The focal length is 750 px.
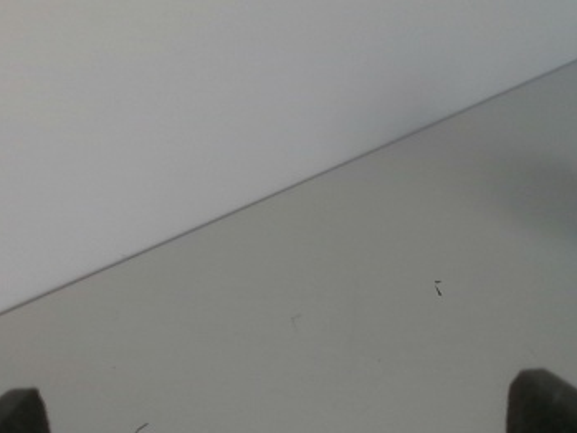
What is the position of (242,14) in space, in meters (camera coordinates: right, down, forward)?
(-0.030, -0.129, 0.483)

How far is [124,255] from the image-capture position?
2.092 ft

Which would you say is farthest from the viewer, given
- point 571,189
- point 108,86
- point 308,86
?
point 571,189

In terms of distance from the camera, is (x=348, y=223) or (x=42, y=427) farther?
(x=348, y=223)

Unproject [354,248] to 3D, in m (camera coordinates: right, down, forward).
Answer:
(0.054, 0.026, 0.610)

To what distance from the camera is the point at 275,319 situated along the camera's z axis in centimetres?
59.0

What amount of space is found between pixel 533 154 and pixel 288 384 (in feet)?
0.902

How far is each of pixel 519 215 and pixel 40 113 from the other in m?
0.367

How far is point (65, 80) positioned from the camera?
0.469 metres

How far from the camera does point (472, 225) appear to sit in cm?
60.1

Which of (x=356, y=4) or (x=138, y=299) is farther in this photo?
(x=138, y=299)

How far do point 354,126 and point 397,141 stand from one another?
5.7 cm

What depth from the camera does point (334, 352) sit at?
0.565 m

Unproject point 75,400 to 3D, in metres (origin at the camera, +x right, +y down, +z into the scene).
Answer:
(-0.170, 0.147, 0.586)

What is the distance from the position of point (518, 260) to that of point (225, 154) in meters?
0.238

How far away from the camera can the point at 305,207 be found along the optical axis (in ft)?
2.103

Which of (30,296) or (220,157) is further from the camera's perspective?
(30,296)

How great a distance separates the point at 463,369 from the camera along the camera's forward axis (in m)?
0.539

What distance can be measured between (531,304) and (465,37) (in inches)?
8.18

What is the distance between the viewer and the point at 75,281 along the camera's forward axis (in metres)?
0.645

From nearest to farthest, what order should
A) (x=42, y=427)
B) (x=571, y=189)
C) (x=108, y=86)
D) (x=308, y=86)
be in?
1. (x=42, y=427)
2. (x=108, y=86)
3. (x=308, y=86)
4. (x=571, y=189)

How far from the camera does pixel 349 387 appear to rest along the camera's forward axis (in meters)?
0.548

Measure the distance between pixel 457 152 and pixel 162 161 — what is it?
0.249 metres
